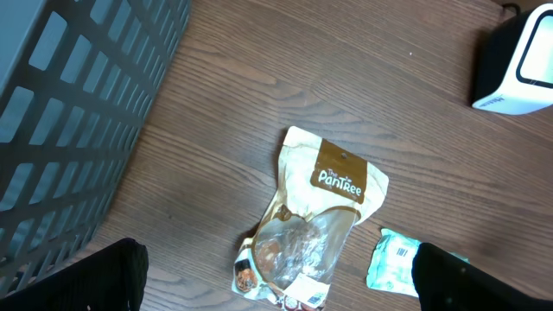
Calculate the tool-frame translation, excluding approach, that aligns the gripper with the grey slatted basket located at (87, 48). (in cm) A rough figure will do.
11 left; 6 up
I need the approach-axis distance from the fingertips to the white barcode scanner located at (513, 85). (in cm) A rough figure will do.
29
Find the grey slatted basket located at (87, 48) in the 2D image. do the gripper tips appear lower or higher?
lower
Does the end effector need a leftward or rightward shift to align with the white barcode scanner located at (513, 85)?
right
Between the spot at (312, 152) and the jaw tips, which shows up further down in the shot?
the jaw tips
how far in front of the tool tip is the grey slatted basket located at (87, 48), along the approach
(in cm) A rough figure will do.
10
